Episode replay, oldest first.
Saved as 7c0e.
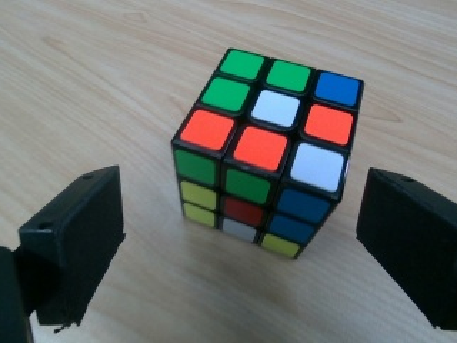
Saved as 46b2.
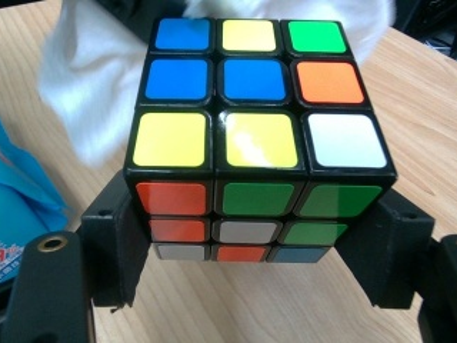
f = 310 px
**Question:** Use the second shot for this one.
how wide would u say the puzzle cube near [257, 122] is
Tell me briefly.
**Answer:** Approximately 0.049 meters.

